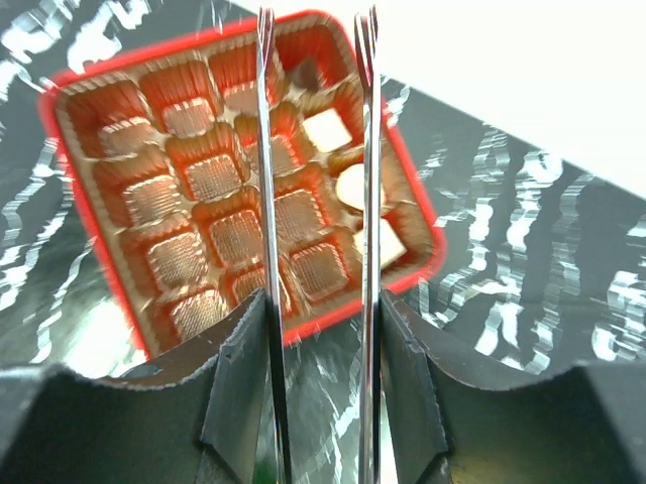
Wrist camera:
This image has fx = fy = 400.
### Tell me by how much pixel [549, 91] is farther from the camera than pixel [227, 196].
9.8 cm

### For this image, determine the depth of pixel [99, 273].
26.1 cm

### Can you tell how far pixel [235, 114] is from the camera?
23.7 cm

### For this image, determine the depth of pixel [183, 76].
24.6 cm

### In this picture, how far from the camera is pixel [233, 291]?
27.0 cm

